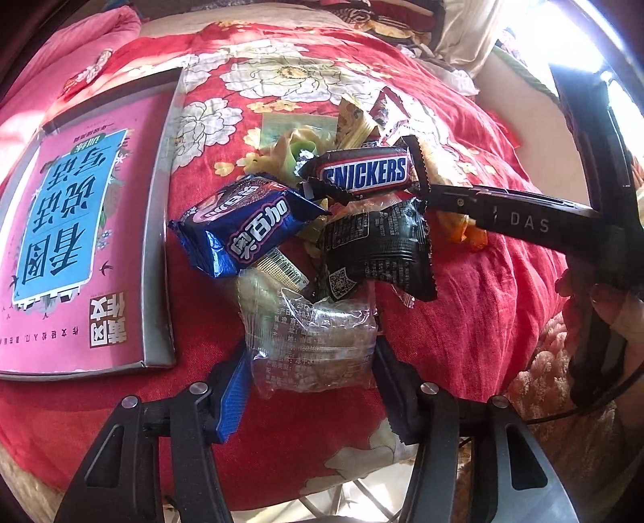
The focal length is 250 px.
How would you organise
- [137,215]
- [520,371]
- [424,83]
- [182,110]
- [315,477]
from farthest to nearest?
[424,83] → [182,110] → [520,371] → [137,215] → [315,477]

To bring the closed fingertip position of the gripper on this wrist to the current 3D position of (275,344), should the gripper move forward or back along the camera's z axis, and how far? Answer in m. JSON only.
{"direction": "back", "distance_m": 0.039}

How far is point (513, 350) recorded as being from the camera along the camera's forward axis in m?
0.162

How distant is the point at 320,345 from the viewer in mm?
92

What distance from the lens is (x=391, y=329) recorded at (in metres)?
0.136

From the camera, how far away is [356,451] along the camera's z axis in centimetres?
10.9

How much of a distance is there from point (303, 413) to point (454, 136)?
0.351 meters

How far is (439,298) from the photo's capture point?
14.4 cm

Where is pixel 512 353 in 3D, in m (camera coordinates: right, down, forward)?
(0.174, 0.069, 0.162)

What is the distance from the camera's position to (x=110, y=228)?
0.125 metres

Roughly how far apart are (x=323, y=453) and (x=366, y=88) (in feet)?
1.051

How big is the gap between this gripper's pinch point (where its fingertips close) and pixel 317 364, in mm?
39

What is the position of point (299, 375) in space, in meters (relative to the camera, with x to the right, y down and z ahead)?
(-0.007, 0.039, 0.092)

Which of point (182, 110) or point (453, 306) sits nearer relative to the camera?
point (453, 306)

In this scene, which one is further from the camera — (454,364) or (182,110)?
(182,110)

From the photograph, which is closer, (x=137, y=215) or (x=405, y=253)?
(x=405, y=253)

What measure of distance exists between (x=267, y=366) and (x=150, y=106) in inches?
11.17

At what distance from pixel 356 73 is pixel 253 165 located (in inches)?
8.85

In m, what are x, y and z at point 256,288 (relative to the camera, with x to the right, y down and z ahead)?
(-0.027, 0.006, 0.108)

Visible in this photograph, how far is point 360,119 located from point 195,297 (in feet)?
0.479

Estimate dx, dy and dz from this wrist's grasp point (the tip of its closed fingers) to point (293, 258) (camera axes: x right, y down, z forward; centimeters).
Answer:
(-1.4, -4.5, 1.3)

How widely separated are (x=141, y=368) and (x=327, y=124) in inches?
8.09

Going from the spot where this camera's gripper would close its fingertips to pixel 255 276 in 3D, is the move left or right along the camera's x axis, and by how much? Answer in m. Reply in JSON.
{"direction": "left", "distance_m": 0.028}

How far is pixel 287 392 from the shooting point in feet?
0.372

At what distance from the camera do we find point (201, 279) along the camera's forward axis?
0.418ft

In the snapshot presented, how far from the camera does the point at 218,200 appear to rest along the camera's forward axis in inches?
4.91

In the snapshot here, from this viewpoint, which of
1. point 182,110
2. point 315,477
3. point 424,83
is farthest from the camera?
point 424,83
